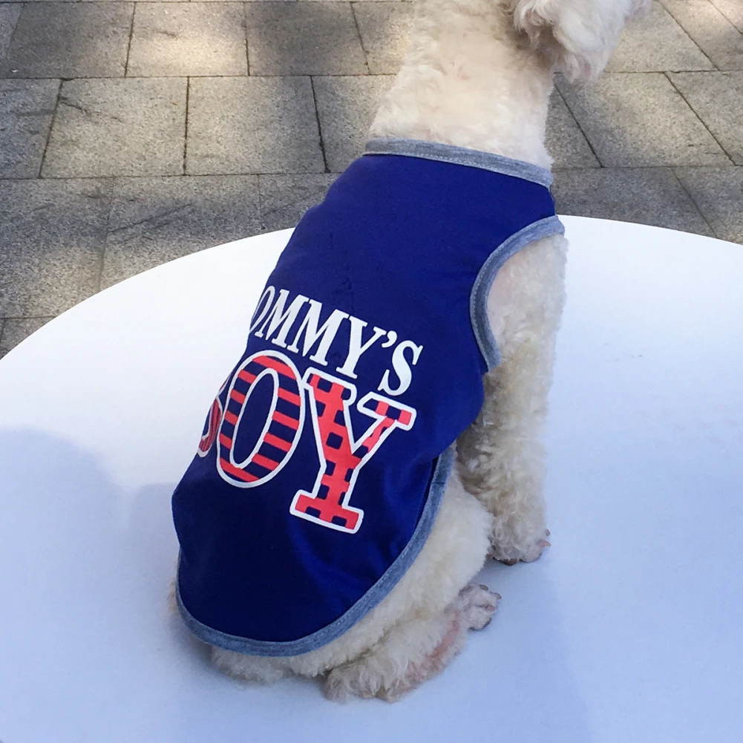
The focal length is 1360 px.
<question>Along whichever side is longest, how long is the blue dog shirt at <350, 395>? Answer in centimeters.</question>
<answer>I'd put the blue dog shirt at <350, 395> at 27.0 cm.</answer>
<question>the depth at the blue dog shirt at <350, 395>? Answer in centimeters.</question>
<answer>Maybe 65.5 cm.</answer>
